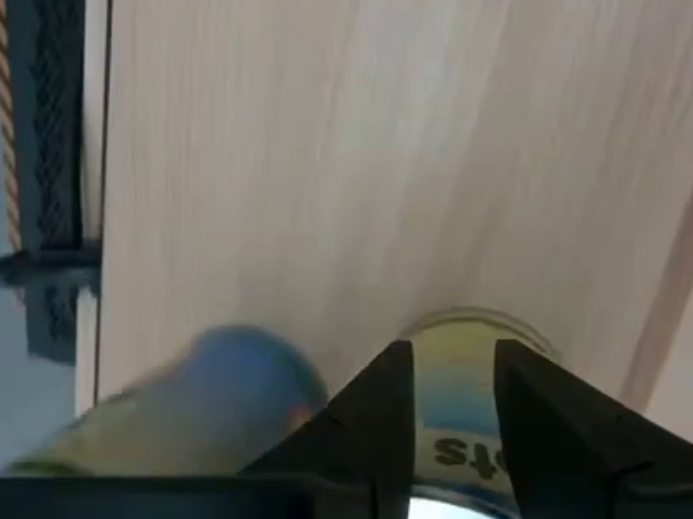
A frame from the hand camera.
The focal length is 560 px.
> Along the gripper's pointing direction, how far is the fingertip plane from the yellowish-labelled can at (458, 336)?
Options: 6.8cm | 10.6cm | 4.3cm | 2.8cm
6.8cm
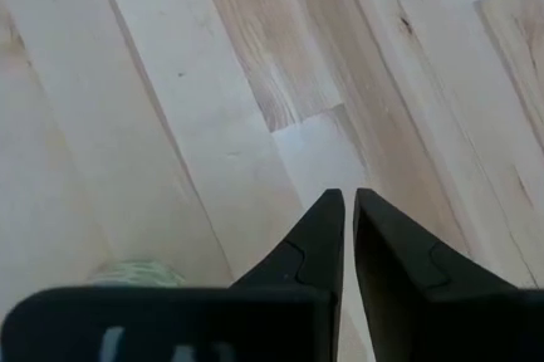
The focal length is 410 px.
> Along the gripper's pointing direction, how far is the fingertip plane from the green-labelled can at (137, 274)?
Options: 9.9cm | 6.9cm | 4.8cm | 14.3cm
4.8cm
